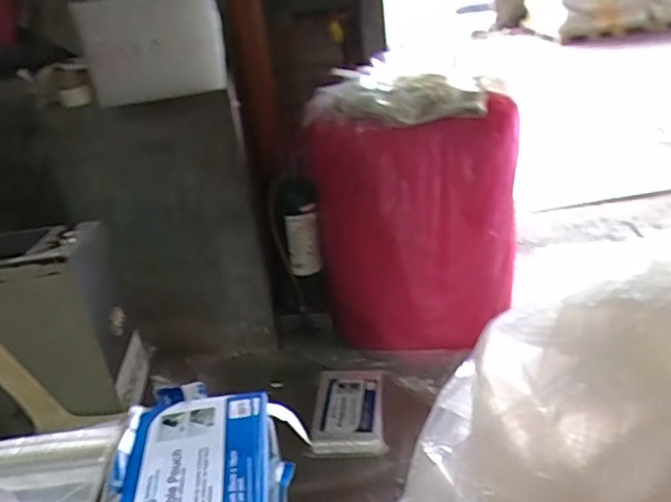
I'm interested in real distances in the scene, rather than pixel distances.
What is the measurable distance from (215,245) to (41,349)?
2.430 feet

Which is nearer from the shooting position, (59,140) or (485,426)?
(485,426)

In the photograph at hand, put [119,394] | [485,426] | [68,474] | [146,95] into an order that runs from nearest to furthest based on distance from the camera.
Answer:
1. [485,426]
2. [68,474]
3. [119,394]
4. [146,95]

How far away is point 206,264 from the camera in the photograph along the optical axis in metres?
1.89

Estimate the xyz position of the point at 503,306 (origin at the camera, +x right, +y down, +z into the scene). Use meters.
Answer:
(0.554, 0.183, 1.962)

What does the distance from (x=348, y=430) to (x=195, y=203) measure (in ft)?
2.62

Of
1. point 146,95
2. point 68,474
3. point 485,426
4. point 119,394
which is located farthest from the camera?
point 146,95

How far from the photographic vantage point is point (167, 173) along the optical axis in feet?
5.56

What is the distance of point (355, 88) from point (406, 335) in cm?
81.4

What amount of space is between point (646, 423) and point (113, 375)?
3.454ft

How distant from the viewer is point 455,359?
187.6 cm

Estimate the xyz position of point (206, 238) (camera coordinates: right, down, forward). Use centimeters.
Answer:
(-40.5, -3.9, 184.9)

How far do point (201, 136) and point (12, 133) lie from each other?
64.0cm

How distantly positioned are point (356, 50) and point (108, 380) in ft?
4.11

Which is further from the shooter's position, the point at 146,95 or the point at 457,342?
the point at 457,342

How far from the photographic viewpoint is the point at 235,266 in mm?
1928

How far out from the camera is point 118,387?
1301 millimetres

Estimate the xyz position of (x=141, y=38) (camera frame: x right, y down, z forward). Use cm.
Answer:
(-46.1, -50.5, 138.2)

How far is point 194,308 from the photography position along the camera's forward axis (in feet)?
6.40

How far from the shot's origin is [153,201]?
173.5 centimetres

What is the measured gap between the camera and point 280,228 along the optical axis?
1.92 m

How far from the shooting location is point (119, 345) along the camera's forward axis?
1319 millimetres

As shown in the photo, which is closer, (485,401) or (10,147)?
(485,401)
